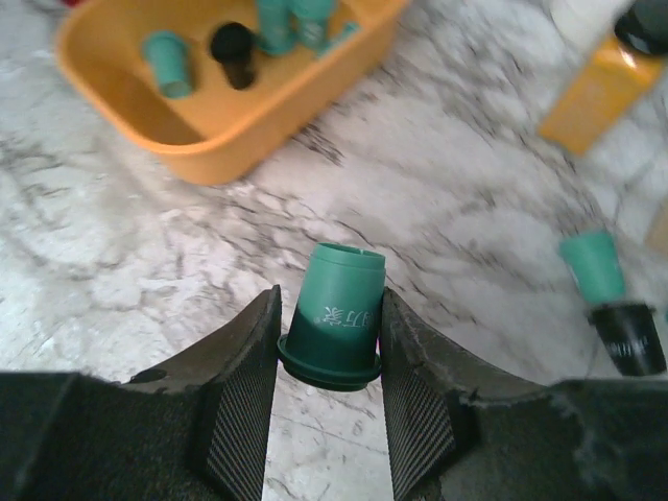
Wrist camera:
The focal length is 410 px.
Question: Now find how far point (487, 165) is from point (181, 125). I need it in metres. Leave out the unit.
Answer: 0.243

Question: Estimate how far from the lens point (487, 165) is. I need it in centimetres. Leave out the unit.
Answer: 31.5

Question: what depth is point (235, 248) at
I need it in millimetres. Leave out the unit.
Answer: 291

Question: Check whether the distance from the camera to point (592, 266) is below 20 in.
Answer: Yep.

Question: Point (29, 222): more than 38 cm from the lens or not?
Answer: Nope.

